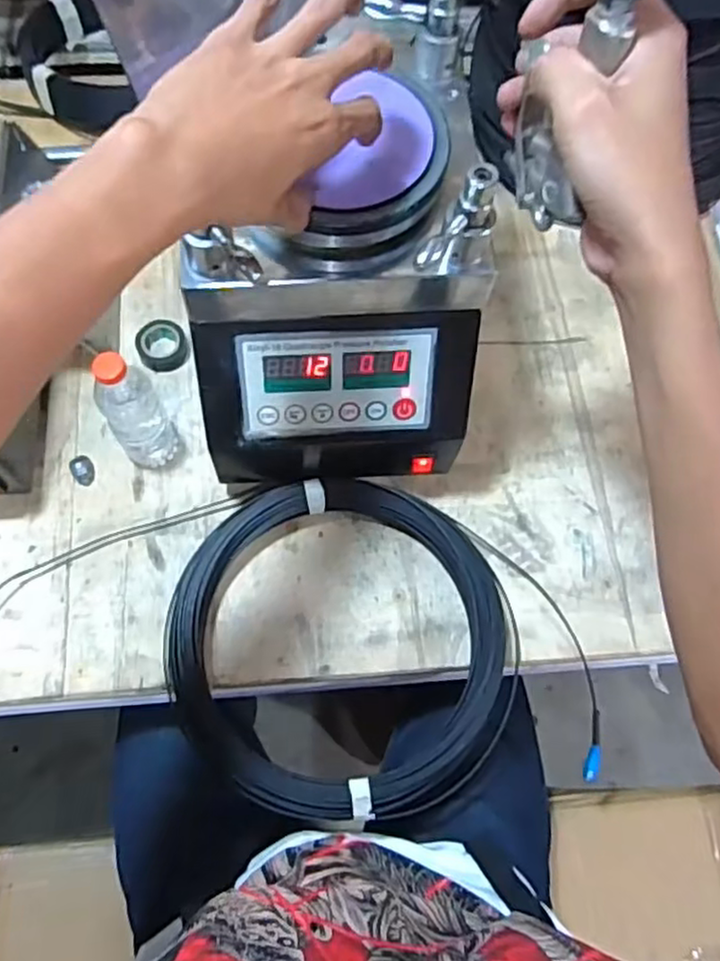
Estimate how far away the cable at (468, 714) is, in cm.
60.0
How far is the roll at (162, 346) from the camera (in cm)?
71.6
